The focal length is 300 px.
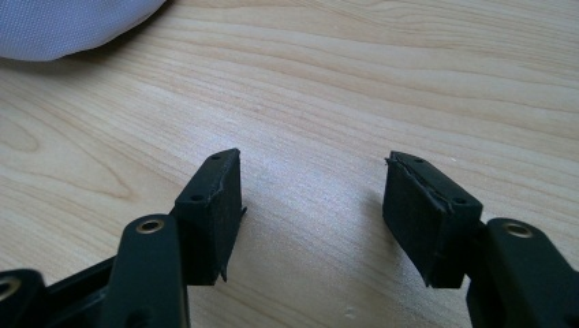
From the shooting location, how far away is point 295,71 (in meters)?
0.142

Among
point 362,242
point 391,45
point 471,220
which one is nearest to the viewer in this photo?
point 471,220

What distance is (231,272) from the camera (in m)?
0.096

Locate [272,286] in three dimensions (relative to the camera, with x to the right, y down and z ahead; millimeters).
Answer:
(-5, 39, 94)

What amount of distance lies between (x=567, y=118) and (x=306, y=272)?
0.437 feet

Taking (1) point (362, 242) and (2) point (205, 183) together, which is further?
(1) point (362, 242)

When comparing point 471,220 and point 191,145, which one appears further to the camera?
point 191,145

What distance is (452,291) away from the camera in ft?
0.307

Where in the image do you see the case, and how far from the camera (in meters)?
(67, 23), 0.123 meters

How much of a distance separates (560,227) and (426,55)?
0.093 meters

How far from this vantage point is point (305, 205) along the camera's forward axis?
10.8cm

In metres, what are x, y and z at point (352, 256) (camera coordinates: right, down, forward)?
(0.022, 0.031, 0.099)

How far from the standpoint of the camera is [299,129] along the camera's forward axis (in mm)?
125

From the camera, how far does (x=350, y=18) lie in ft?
0.531

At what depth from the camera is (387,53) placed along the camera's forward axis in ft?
0.486

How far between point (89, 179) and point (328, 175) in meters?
0.092

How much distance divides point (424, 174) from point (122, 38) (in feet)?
0.521

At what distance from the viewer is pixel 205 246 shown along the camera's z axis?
6.8 centimetres
